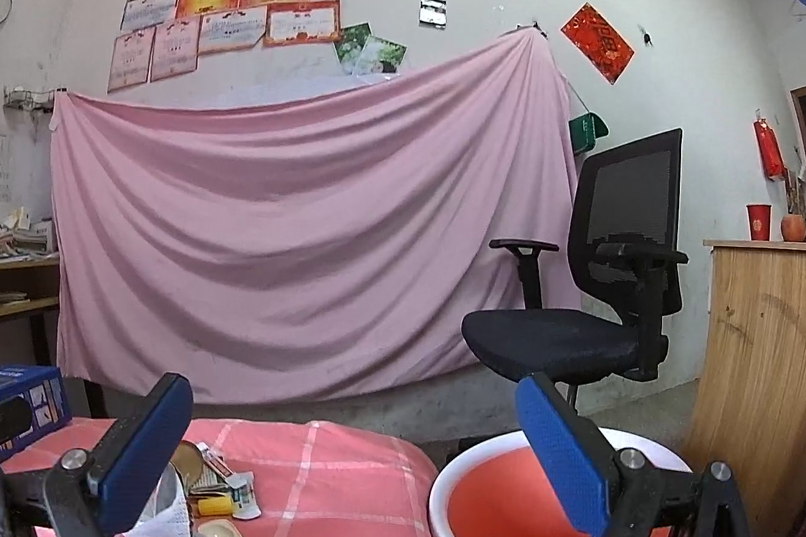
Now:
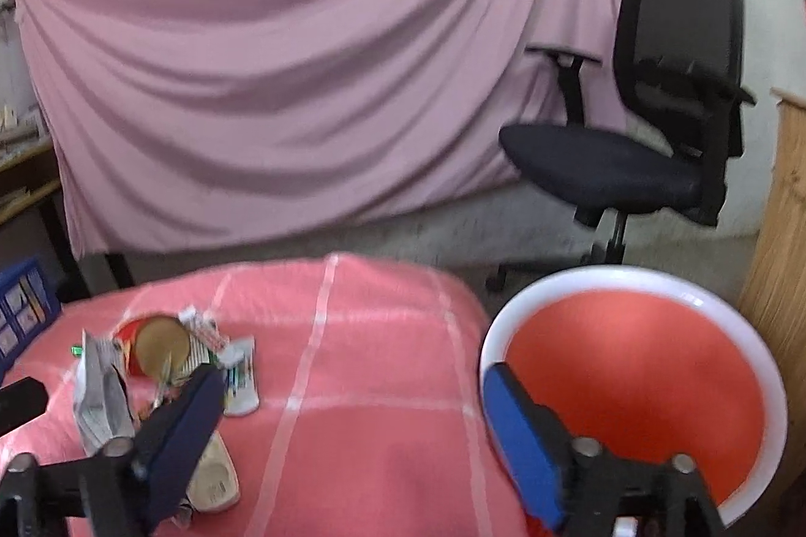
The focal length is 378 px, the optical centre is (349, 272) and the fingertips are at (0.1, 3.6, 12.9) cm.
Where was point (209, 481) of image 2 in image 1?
out of view
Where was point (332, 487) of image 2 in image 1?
out of view
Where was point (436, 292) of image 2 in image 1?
[398, 453]
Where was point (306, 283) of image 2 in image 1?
[293, 440]
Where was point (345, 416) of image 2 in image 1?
[328, 523]
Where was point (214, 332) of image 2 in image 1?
[222, 464]
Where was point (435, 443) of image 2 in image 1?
out of view
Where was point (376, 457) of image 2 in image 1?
out of view
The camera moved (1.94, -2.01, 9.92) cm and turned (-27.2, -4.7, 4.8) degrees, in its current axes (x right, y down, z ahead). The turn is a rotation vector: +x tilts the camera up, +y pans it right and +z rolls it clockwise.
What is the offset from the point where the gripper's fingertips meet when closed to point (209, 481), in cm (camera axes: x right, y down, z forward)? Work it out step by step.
Same point in image 1: out of view, so can't triangulate
Estimated depth ≈ 15.4 cm
Right of the camera ≈ -6.8 cm
Down from the camera ≈ 10.2 cm
From the fingertips = (right, down, depth) - fingertips = (-6.8, 10.2, 15.4) - (0.1, 3.6, 12.9) = (-6.9, 6.6, 2.5) cm
Between the fingers? no
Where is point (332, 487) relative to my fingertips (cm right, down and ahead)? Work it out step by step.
Same point in image 1: out of view, so can't triangulate
Estimated depth ≈ 16.0 cm
Right of the camera ≈ -0.8 cm
Down from the camera ≈ 10.3 cm
From the fingertips = (right, down, depth) - fingertips = (-0.8, 10.3, 16.0) - (0.1, 3.6, 12.9) = (-0.9, 6.7, 3.1) cm
Between the fingers? no
